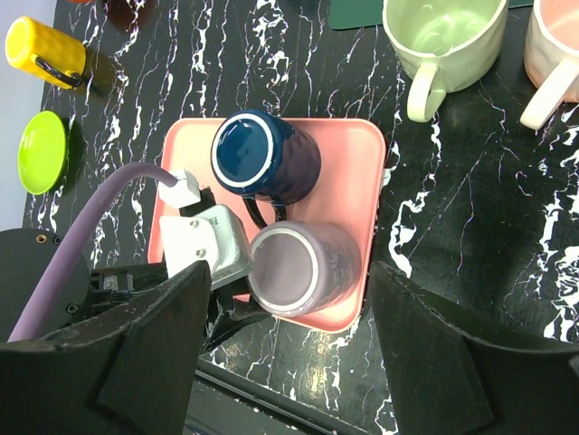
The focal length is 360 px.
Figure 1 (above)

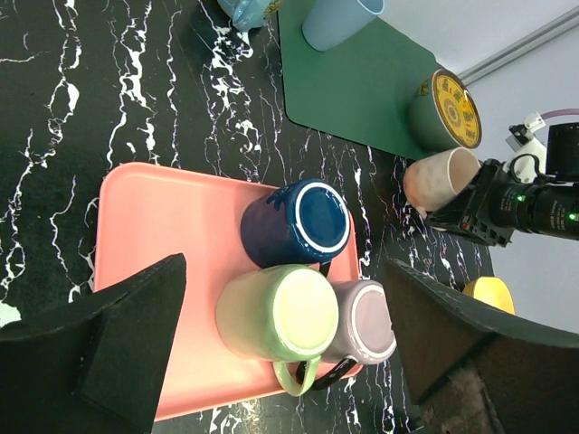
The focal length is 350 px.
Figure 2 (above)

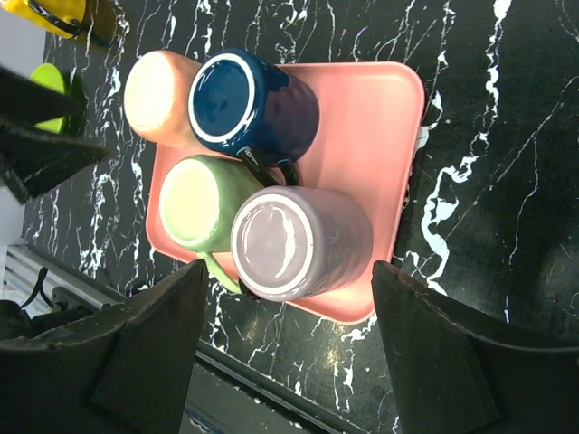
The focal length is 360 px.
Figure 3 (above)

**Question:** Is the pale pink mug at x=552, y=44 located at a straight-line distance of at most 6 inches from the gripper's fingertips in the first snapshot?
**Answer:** No

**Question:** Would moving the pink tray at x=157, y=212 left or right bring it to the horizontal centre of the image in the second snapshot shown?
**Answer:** Right

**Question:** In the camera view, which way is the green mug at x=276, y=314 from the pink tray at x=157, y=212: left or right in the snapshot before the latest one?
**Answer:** Right

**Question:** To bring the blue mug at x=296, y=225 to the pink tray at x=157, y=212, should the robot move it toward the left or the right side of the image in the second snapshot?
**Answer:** Left

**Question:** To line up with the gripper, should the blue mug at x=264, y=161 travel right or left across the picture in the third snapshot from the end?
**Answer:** Right

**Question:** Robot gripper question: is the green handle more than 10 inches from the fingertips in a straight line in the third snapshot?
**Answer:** No

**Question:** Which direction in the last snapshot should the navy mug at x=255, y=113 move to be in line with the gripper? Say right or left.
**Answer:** Right

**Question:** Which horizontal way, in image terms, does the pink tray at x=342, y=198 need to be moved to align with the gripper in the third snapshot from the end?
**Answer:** Left

